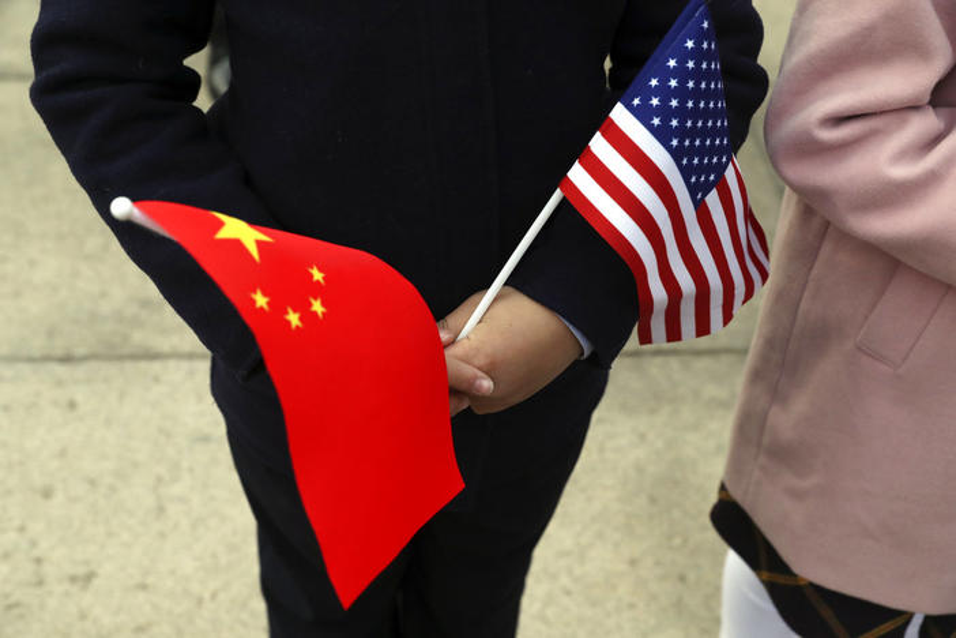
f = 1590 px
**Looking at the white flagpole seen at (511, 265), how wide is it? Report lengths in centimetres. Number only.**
0.5

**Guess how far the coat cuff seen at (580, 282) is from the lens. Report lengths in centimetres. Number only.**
92.8

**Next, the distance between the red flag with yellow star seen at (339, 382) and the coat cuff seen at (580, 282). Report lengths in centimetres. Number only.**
17.5

